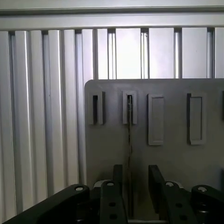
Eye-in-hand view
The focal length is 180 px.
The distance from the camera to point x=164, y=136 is 21.1 centimetres.
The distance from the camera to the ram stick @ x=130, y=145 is 21.3 centimetres.
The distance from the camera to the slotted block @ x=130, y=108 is 19.4 centimetres.
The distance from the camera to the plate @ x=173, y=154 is 21.2 centimetres.
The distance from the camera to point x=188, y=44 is 21.5 centimetres.
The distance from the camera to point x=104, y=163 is 21.7 centimetres.
